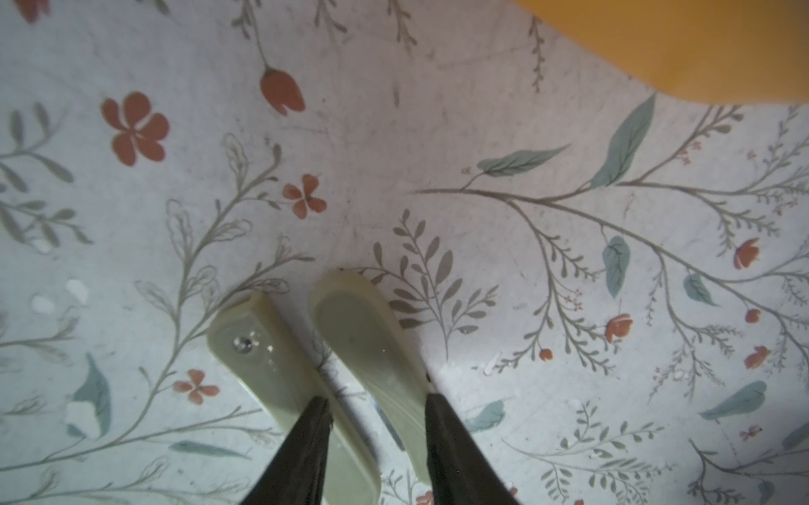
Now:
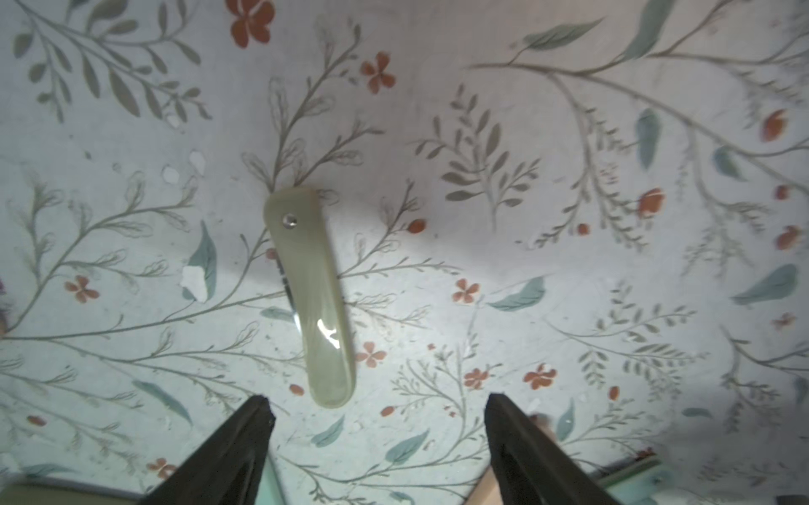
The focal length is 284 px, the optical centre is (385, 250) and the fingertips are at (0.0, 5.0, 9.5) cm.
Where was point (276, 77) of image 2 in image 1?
[175, 199]
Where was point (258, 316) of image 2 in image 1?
[167, 451]
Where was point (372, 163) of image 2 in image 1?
[301, 291]
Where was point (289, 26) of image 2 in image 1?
[189, 143]
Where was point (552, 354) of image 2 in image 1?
[513, 473]
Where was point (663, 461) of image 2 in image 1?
out of view
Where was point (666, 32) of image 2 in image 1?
[637, 161]
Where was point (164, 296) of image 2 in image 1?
[43, 435]
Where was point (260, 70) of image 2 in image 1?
[154, 190]
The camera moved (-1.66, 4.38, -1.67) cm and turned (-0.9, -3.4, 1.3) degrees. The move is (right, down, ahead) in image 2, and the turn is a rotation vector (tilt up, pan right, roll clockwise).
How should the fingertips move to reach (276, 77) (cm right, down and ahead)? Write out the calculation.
Same point in image 1: (175, 199)
Lens distortion: small
Without the rotation = (175, 199) rotated by (0.9, 3.4, -1.3) degrees = (198, 201)
Shift in y = 201 - 77 = 124 px
Pixels from centre = 201 - 250 = -49 px
Depth = (focal length * move down - pixels from centre * move ahead) / shift = (284 * 4.38 - (-49) * (-1.67)) / 124 = (1243.92 - 81.83) / 124 = 1162.09 / 124 = 9.4 cm
Right of the camera ~ -3.6 cm
Down from the camera ~ -5.4 cm
Offset = (right, down, depth) - fingertips = (-3.6, -5.4, 9.4) - (0.0, 5.0, 9.5) = (-3.6, -10.4, -0.1) cm
Would the fingertips close on that exact spot? no
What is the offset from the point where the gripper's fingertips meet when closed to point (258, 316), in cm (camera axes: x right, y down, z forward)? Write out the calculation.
Same point in image 1: (167, 451)
Lens distortion: small
Without the rotation = (167, 451) rotated by (0.9, 3.4, -1.3) degrees = (199, 441)
Shift in y = 441 - 316 = 125 px
Pixels from centre = 441 - 250 = 191 px
Depth = (focal length * move down - pixels from centre * move ahead) / shift = (284 * 4.38 - 191 * (-1.67)) / 125 = (1243.92 - (-318.97)) / 125 = 1562.89 / 125 = 12.5 cm
Right of the camera ~ -5.5 cm
Down from the camera ~ 2.7 cm
Offset = (right, down, depth) - fingertips = (-5.5, 2.7, 12.5) - (0.0, 5.0, 9.5) = (-5.5, -2.3, 3.0) cm
Would the fingertips close on that exact spot? no
